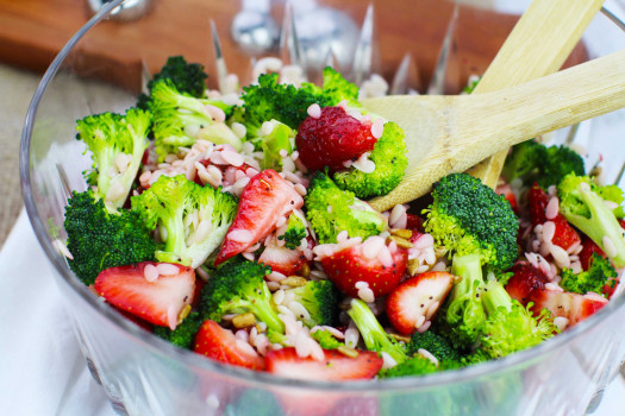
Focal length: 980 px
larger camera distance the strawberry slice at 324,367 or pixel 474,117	pixel 474,117
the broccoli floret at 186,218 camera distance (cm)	34
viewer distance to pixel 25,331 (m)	0.36
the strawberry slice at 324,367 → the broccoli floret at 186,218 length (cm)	8
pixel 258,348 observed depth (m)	0.30
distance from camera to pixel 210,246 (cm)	33
